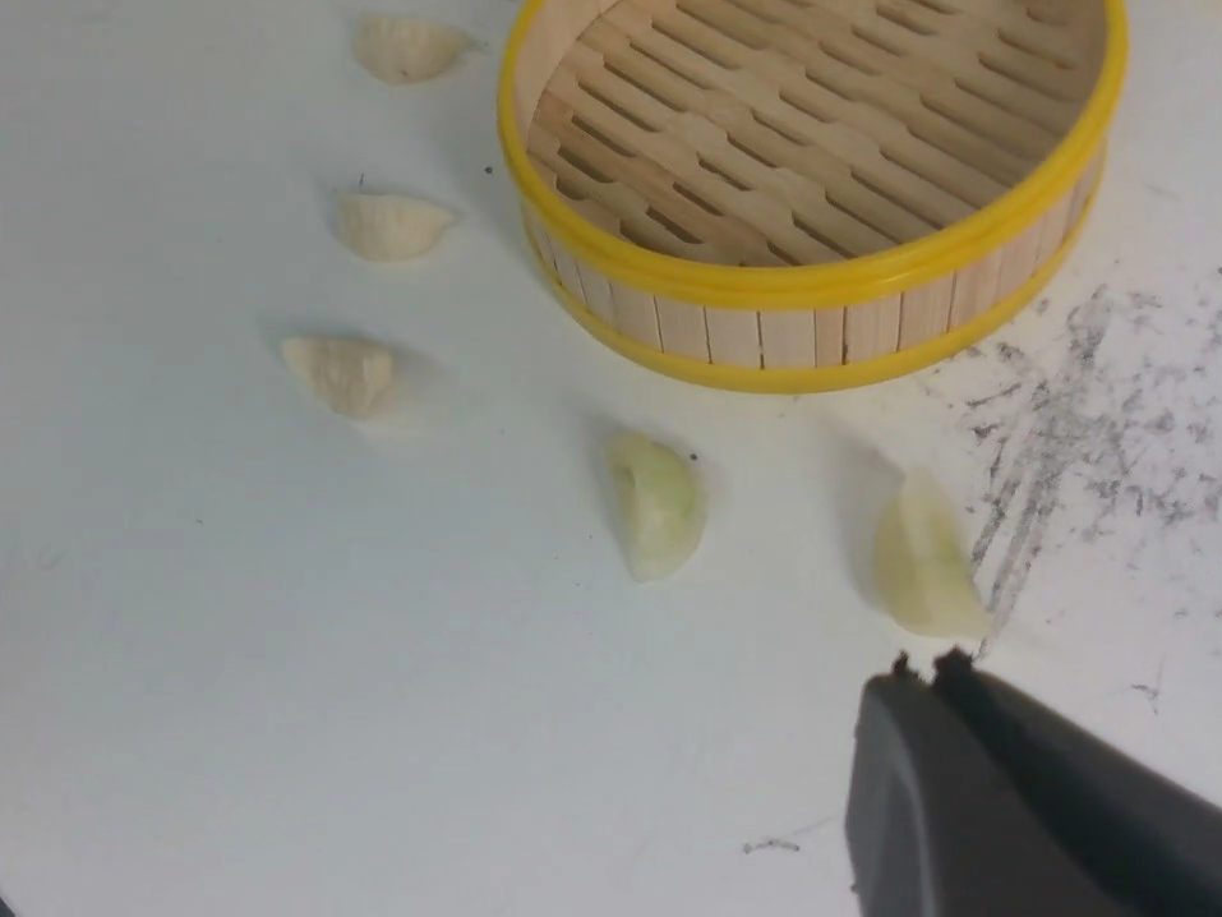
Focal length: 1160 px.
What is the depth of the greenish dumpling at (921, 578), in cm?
36.3
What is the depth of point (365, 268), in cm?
52.0
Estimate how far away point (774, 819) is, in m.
0.361
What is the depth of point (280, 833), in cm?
40.3
